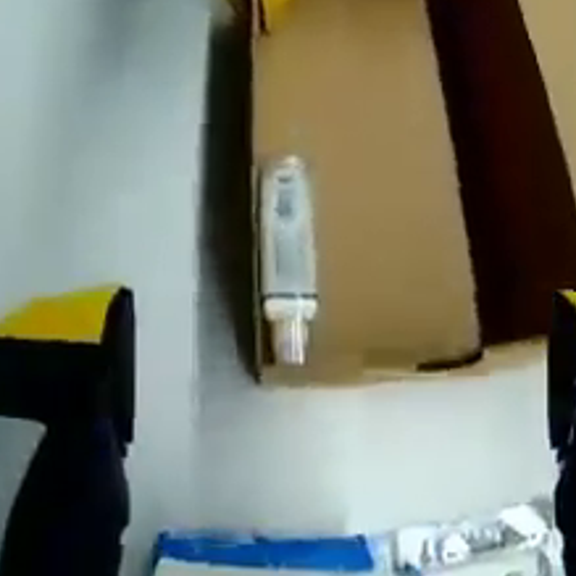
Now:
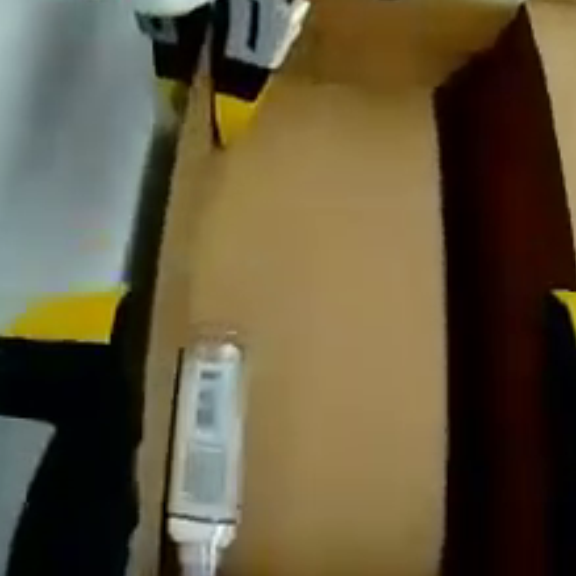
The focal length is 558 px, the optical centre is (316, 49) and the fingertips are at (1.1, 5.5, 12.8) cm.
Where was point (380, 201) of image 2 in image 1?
[390, 64]
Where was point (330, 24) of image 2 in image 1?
out of view
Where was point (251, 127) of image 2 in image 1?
[289, 10]
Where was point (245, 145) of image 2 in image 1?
[284, 30]
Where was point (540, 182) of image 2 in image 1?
[510, 37]
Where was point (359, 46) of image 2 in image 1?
out of view
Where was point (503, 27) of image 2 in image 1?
out of view
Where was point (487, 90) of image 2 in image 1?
out of view
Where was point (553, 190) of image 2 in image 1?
[522, 43]
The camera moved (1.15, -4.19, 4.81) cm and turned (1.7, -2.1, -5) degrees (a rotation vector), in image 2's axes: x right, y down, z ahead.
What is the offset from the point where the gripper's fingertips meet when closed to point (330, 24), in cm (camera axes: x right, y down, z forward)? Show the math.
Same point in image 1: out of view, so can't triangulate
Depth by eye ≈ 32.2 cm
Right of the camera = (x - centre x) × depth / focal length = (330 - 316) × 32.2 / 558 = 0.8 cm
Down from the camera = (y - centre y) × depth / focal length = (24 - 49) × 32.2 / 558 = -1.4 cm
Offset = (right, down, depth) - fingertips = (0.8, -1.4, 32.2) - (1.1, 5.5, 12.8) = (-0.3, -6.9, 19.4) cm
Between the fingers? no
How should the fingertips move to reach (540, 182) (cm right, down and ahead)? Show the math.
Same point in image 1: (510, 37)
Lens distortion: too large to triangulate
Depth by eye ≈ 26.1 cm
Right of the camera ≈ 11.3 cm
Down from the camera ≈ 6.8 cm
Offset = (right, down, depth) - fingertips = (11.3, 6.8, 26.1) - (1.1, 5.5, 12.8) = (10.2, 1.3, 13.3) cm
Between the fingers? no
